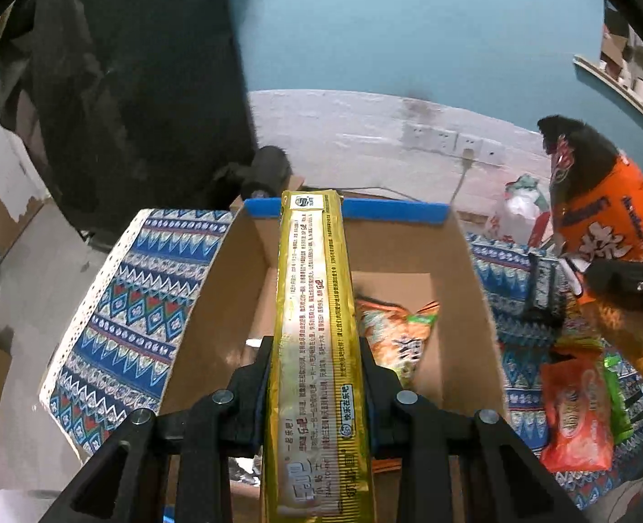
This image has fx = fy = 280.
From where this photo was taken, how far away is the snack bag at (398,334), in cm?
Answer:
23.5 centimeters.
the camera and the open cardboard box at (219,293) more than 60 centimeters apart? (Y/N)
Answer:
N.
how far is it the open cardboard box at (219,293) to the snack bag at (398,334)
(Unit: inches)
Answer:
6.5 inches.
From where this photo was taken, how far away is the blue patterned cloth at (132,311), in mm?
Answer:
328 millimeters.
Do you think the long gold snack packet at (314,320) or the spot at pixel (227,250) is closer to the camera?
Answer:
The long gold snack packet at (314,320).
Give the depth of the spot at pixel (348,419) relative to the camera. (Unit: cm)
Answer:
7.6 centimeters.
